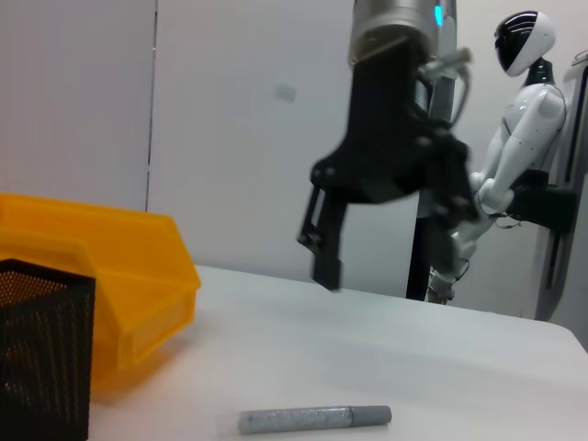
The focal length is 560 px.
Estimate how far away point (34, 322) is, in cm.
30.4
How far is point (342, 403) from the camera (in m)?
0.45
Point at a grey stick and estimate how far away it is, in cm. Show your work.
Location: (314, 420)
Edge pixels: (238, 423), (391, 413)
Apparent size = √((391 - 238)² + (423 - 413)²) = 153 px
True size ≈ 11.6 cm
Depth = focal length · true size / apparent size = 560 · 11.6 / 153 = 42.5 cm
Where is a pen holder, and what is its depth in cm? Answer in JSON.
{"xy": [41, 349], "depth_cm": 31.3}
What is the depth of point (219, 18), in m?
0.79
